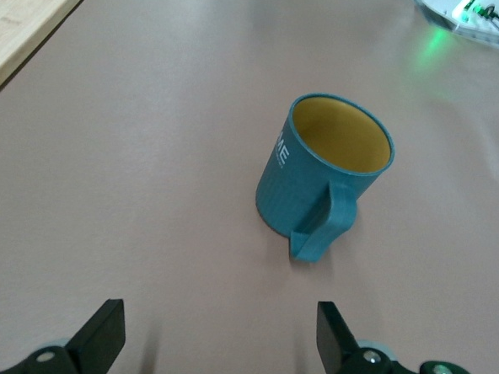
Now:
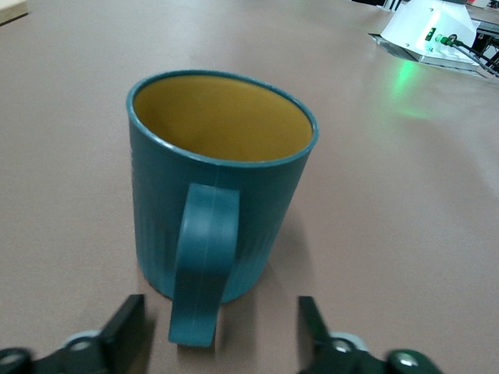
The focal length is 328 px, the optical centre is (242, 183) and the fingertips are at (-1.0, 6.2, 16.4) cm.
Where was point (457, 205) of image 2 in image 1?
[462, 182]
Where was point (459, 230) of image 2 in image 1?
[460, 201]
